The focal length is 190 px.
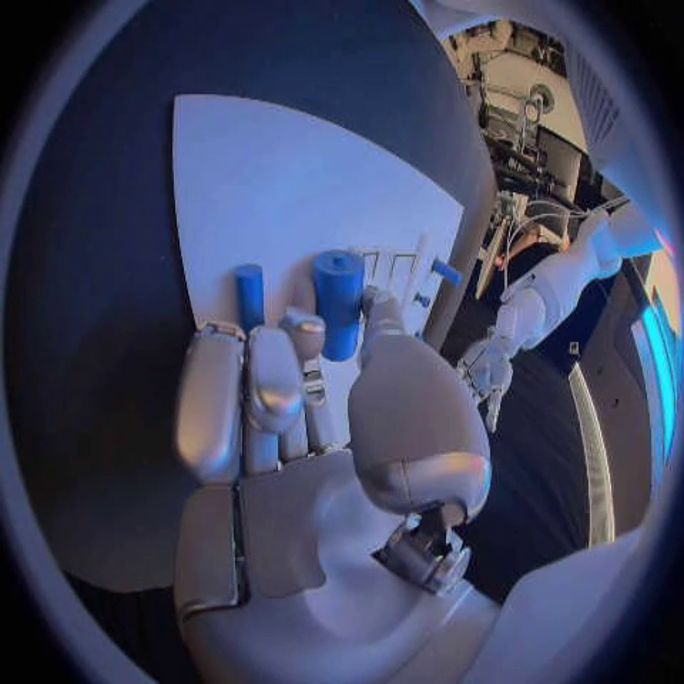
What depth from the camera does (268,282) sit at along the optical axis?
108mm

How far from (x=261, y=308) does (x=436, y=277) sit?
0.30 meters

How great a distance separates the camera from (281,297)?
119 mm

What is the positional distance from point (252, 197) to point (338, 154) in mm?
58

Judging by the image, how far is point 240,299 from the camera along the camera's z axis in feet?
0.29

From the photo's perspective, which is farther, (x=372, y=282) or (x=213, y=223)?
(x=372, y=282)

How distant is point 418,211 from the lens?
18.1cm

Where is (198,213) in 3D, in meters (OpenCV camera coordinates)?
(-0.062, -0.046, 0.066)

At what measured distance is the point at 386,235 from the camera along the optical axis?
164mm

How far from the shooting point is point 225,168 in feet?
0.21

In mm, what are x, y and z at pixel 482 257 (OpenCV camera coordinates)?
(1174, -548, 1246)

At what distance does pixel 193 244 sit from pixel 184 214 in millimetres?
12

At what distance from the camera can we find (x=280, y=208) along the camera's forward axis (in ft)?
0.30

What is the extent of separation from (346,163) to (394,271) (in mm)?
88

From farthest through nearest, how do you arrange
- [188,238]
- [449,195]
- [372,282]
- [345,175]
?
[449,195], [372,282], [345,175], [188,238]

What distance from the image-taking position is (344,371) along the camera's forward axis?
0.21 m

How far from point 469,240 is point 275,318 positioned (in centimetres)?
49.7

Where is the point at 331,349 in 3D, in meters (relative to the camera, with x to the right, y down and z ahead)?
(-0.005, 0.005, 0.145)

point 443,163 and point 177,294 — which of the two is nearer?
point 177,294

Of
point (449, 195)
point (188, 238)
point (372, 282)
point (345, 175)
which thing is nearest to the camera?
point (188, 238)

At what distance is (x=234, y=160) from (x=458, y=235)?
15.33 inches

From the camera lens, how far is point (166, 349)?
0.08 m

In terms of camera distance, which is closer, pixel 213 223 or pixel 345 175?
pixel 213 223
